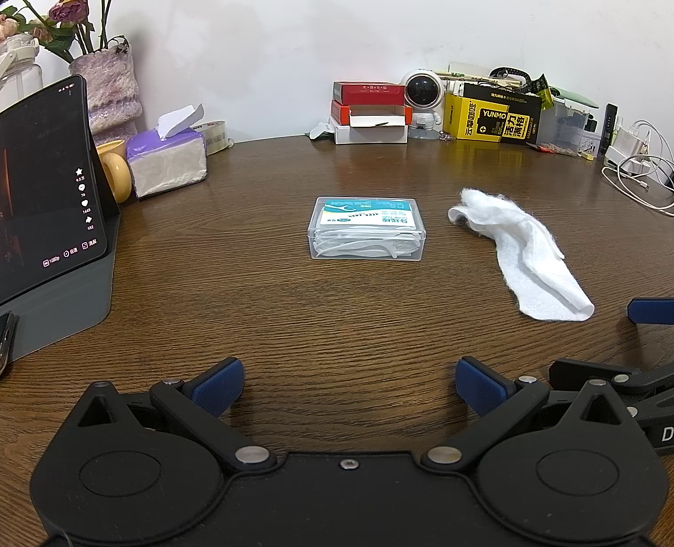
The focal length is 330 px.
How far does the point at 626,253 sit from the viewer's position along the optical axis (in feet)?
0.773

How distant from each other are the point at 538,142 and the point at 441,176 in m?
0.400

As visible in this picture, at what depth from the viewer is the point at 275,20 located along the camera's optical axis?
0.444m

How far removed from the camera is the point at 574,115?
0.478m

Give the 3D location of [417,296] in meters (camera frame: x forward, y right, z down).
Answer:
(0.198, 0.050, 0.014)

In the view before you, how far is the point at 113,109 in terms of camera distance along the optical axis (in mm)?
392

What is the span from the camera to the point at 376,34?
1.575 feet

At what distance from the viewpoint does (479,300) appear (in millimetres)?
193

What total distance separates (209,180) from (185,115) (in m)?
0.094

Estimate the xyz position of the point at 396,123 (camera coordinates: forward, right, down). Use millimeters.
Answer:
(473, 92, -240)

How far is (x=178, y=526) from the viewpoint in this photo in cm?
3.6

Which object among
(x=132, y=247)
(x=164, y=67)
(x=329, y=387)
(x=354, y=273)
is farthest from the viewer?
(x=164, y=67)

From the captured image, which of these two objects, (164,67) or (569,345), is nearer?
(569,345)

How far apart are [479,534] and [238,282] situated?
0.667 feet

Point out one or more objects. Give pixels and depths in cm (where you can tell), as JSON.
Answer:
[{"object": "wooden table", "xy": [297, 325], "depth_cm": 18.2}, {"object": "clear floss-pick container", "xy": [365, 227]}, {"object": "crumpled white cloth", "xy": [524, 252], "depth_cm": 20.9}]

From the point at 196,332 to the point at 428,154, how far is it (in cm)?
41.4

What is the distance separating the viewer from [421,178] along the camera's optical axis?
367 mm

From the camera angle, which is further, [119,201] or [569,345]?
[119,201]
